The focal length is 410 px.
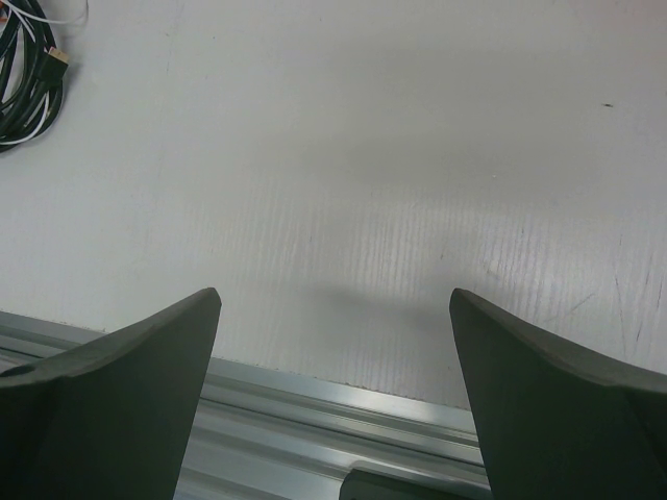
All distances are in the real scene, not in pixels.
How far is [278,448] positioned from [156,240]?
166mm

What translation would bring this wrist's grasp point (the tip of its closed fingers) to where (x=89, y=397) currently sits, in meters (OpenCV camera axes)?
(-0.044, 0.008, -0.076)

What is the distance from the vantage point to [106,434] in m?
0.079

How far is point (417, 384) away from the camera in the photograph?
0.791 feet

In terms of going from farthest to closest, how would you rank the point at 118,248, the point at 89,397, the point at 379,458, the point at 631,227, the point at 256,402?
the point at 118,248 > the point at 256,402 > the point at 379,458 > the point at 631,227 > the point at 89,397

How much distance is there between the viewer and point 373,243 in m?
0.250

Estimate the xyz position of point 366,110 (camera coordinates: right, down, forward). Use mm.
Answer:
(20, -90, 254)

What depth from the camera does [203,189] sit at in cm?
28.1

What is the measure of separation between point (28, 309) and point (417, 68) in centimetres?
33.9

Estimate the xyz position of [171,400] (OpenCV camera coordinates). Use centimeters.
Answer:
(-4.4, 3.9, 10.9)

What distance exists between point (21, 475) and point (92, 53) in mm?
342

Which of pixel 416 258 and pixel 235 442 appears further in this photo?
pixel 235 442

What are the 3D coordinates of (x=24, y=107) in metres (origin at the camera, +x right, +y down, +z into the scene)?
(-0.233, -0.111, 0.303)

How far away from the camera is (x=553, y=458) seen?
0.262ft

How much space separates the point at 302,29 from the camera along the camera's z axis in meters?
0.267

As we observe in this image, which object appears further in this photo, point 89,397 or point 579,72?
point 579,72

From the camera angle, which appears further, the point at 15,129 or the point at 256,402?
the point at 15,129

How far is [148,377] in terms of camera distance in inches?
3.79

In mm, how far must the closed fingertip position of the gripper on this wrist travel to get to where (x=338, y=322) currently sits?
108

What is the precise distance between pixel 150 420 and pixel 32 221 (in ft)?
0.995

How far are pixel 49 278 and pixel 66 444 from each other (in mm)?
303

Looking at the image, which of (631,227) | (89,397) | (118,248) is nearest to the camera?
(89,397)

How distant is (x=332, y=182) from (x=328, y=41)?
3.66 inches

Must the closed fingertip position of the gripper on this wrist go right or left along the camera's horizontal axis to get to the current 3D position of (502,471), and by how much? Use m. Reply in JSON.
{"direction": "right", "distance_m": 0.045}

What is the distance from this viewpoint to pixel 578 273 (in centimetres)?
22.1

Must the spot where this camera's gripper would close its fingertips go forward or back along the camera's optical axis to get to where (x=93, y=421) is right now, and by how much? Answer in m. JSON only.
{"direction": "back", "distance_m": 0.075}

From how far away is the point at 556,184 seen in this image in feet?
0.741
